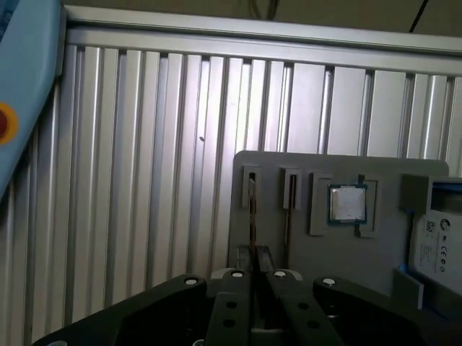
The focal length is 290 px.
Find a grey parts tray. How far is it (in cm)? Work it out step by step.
Pixel: (362, 252)
Edges: (230, 215), (409, 227)
Size in pixels = sqrt((409 - 230)**2 + (227 - 215)**2) = 179 px
Actual size ~ 17.1 cm
Depth = focal length * actual size / size in pixels = 290 * 17.1 / 179 = 27.7 cm
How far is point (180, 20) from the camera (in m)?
0.27
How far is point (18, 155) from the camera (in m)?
0.25
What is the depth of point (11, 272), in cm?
28.2
